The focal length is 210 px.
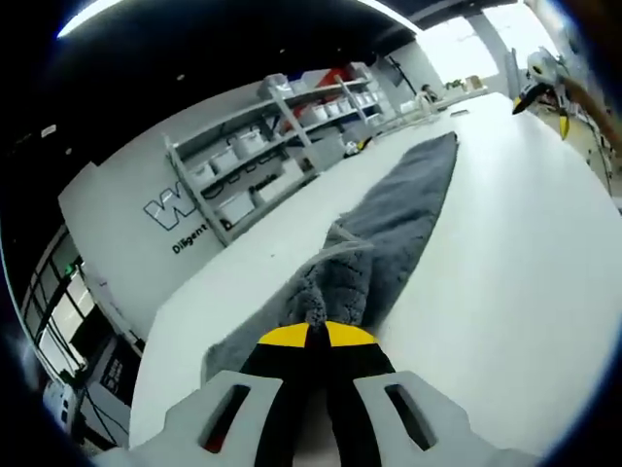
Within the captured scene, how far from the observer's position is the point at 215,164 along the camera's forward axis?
2043mm

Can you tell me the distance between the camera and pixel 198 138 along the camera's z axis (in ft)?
6.207

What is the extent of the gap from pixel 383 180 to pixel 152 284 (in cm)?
263.5

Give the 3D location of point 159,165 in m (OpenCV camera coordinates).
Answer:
(-1.988, -0.855, 1.986)

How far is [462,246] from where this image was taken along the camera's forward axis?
167 millimetres

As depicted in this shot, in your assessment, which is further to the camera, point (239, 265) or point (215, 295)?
point (239, 265)

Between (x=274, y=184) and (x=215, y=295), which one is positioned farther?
(x=274, y=184)

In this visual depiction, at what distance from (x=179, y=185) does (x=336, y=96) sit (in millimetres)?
3417

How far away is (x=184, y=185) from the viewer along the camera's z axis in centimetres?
216.1

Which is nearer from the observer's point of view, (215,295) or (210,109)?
(215,295)

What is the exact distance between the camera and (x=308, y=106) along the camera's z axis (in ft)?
10.890

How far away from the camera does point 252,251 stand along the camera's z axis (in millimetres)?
607

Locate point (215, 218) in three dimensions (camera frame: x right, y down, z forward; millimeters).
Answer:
(-975, -140, 1845)

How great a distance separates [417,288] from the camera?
164 millimetres

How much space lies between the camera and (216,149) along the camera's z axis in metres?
2.443

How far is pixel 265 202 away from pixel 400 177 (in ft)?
6.751

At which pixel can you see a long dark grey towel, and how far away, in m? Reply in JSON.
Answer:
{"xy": [398, 219], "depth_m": 0.249}

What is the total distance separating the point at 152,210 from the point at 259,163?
5.377 feet

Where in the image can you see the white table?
[505, 272]
